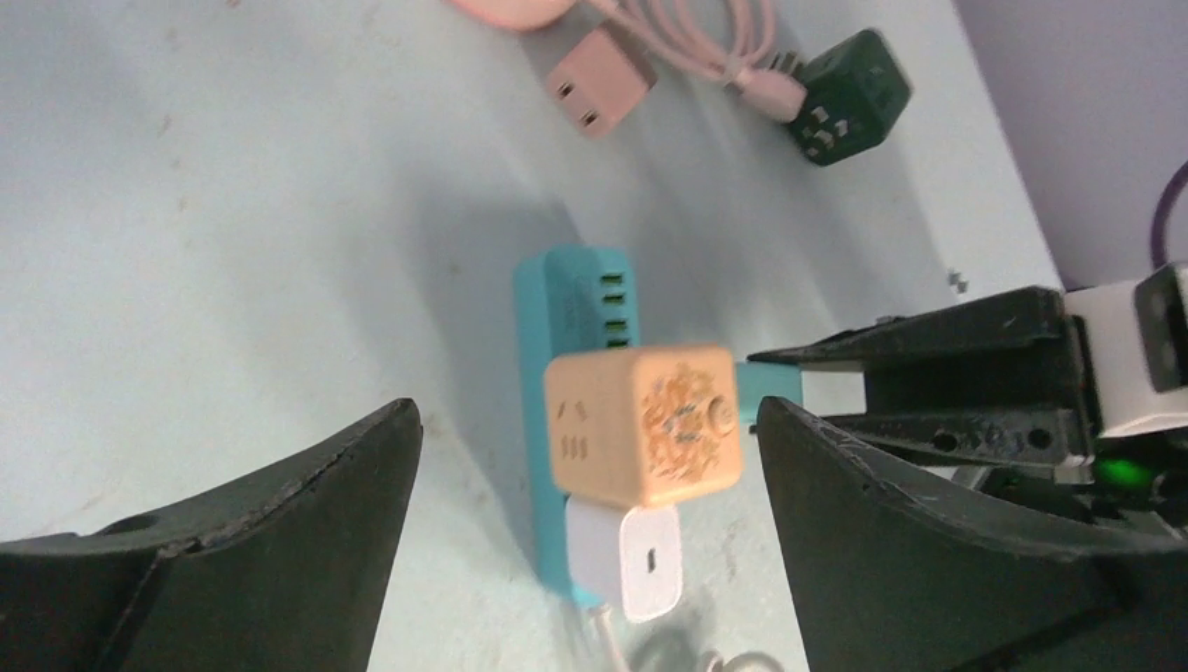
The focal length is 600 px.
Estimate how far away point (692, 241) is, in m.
0.351
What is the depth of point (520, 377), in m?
0.285
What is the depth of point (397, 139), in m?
0.266
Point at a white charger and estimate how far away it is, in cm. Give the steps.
Location: (621, 539)
Edge pixels: (569, 559), (681, 559)
Size in the image = 681 − 569 = 112 px
Physical size ≈ 4.4 cm
Depth = focal length × physical size / size in the image = 600 × 4.4 / 112 = 23.6 cm
